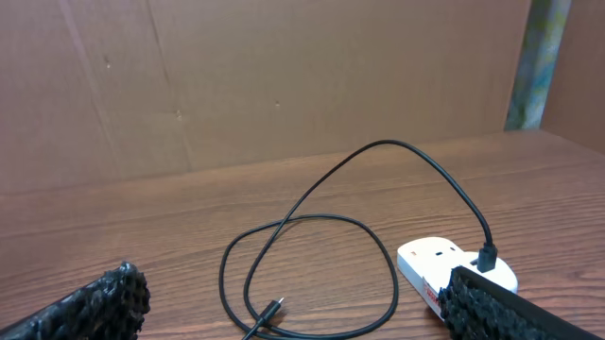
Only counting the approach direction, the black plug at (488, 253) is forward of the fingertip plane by 0.117 meters.
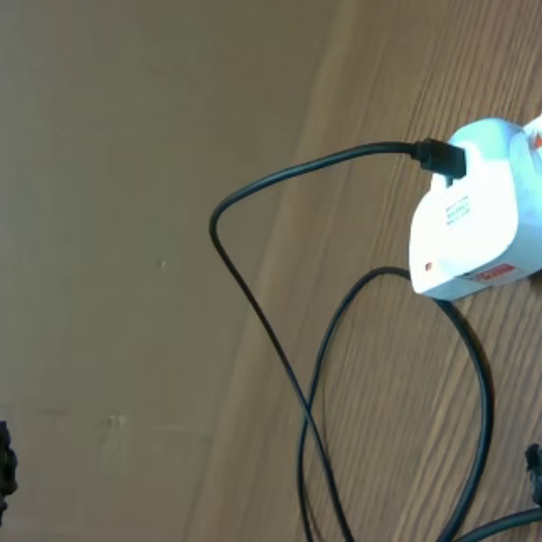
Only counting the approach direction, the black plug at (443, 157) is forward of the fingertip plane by 0.159 meters.
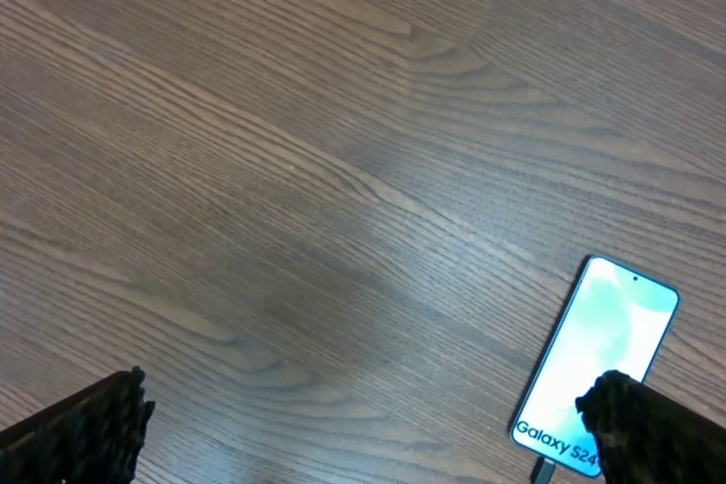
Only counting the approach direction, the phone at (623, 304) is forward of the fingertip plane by 0.207 meters.
